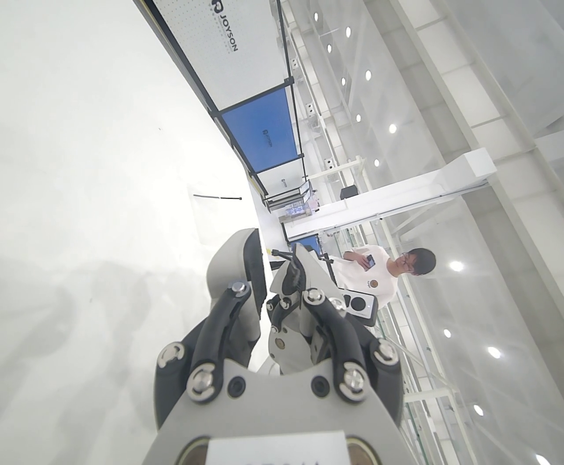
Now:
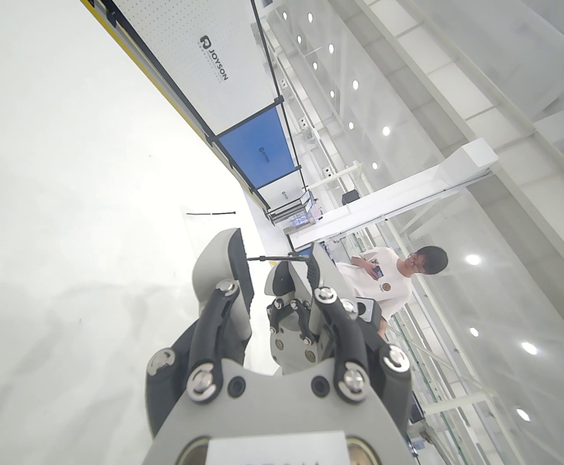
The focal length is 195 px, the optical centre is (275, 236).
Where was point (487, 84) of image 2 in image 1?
[499, 92]
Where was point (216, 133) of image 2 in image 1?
[219, 108]
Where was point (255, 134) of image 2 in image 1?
[261, 115]
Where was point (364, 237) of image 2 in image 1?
[357, 234]
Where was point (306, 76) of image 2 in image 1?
[318, 59]
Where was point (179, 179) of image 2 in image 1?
[186, 157]
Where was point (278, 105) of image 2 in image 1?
[288, 87]
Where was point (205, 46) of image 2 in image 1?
[217, 9]
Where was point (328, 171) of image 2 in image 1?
[329, 163]
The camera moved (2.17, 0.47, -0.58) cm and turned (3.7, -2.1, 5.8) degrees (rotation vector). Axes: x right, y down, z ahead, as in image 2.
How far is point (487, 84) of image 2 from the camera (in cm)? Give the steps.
Match in image 1: (499, 92)
Lens distortion: small
With the camera's turn undone = (499, 92) rotated by (-3.7, 2.1, -5.8) degrees = (489, 84)
Shift in x = 489 - 487 = 2 px, too small to triangulate
Depth by eye ~ 269.1 cm
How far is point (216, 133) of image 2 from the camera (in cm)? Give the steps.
Match in image 1: (219, 108)
Lens distortion: small
With the camera's turn undone = (219, 108) rotated by (-3.7, 2.1, -5.8) degrees = (217, 132)
Shift in x = 217 - 216 = 1 px, too small to triangulate
Depth by eye ~ 200.7 cm
